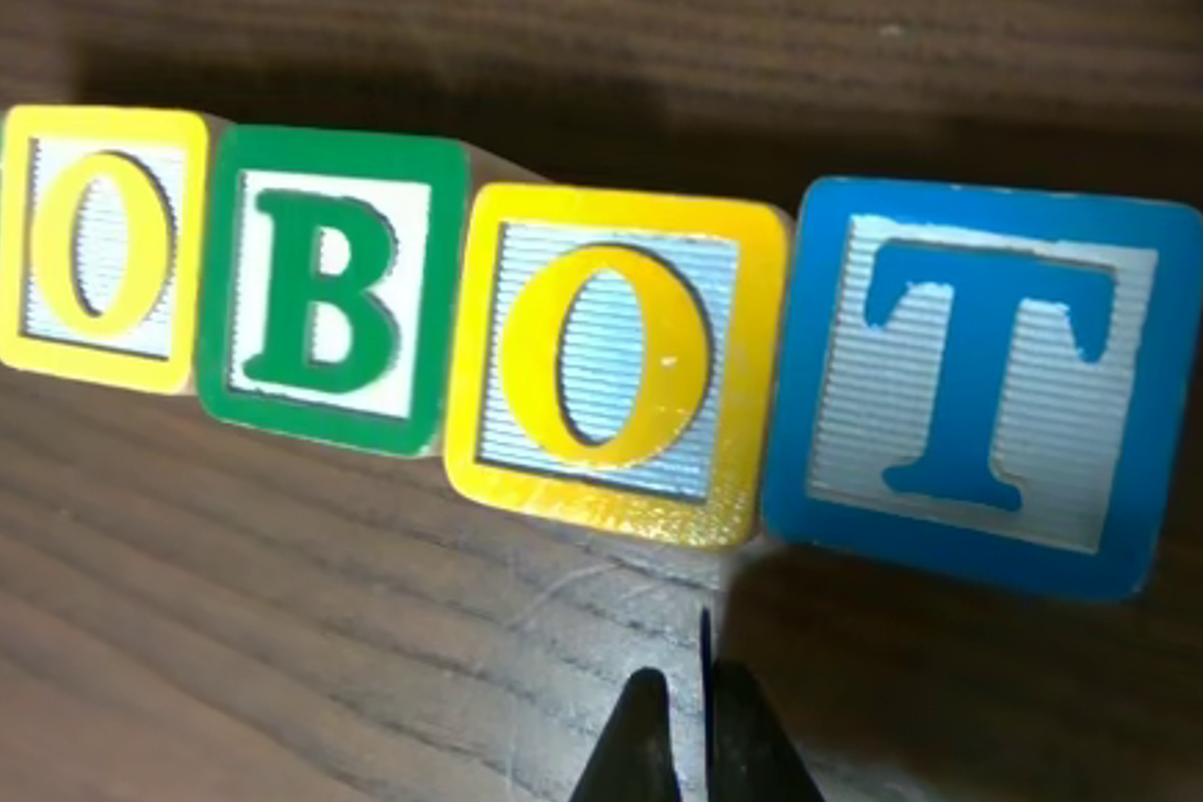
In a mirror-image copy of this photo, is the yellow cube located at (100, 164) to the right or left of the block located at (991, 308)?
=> Right
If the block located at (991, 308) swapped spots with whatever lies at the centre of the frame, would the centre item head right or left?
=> Right
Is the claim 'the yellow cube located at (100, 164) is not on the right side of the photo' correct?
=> Yes
